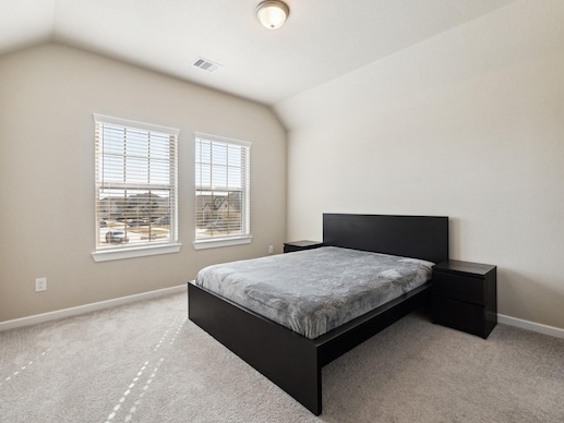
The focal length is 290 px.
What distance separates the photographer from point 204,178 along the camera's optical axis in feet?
13.6

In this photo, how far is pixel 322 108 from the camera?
14.1 feet

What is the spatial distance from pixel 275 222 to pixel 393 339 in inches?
112

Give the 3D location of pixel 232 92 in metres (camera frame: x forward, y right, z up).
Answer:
(4.24, -0.71, 1.73)

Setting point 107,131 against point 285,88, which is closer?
point 107,131

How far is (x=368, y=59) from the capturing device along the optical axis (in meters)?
3.26

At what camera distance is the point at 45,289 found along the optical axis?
2913mm

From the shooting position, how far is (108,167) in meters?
3.31

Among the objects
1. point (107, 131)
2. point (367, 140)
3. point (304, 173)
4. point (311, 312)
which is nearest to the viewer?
point (311, 312)

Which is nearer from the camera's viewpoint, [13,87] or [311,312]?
[311,312]

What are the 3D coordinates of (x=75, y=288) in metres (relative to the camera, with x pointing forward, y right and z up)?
(3.09, -2.17, -0.81)

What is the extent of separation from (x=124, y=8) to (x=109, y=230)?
2.21m

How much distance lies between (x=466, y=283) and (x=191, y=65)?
12.2 feet

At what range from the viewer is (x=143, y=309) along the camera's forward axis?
326 cm

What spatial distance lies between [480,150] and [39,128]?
444 centimetres

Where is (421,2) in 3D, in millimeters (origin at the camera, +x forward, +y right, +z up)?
(2361, 1129, 1687)

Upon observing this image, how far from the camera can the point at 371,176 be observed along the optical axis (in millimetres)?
3968

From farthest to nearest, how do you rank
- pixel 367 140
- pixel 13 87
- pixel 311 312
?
1. pixel 367 140
2. pixel 13 87
3. pixel 311 312

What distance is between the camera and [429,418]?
164cm

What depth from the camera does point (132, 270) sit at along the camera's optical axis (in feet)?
11.4

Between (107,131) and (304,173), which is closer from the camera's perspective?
(107,131)

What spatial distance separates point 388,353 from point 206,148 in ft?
10.9

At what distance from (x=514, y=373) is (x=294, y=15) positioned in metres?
3.26
